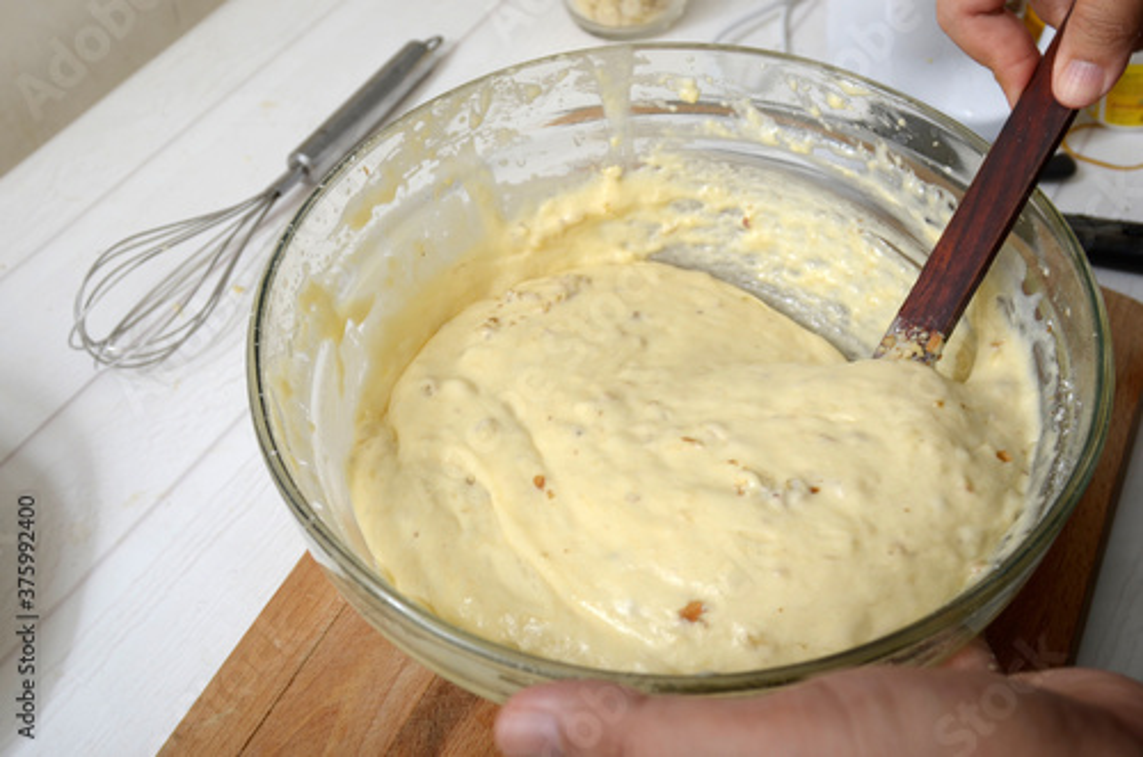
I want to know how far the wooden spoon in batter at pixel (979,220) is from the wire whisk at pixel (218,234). 31.4 centimetres
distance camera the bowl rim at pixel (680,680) 40.2 centimetres
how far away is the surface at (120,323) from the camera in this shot 61.7 centimetres
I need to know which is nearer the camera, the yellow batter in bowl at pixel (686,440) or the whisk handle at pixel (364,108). The yellow batter in bowl
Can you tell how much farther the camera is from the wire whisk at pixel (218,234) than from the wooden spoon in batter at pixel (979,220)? 14.7 centimetres
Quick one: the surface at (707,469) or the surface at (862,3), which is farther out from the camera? The surface at (862,3)
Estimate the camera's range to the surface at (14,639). 53.3 centimetres
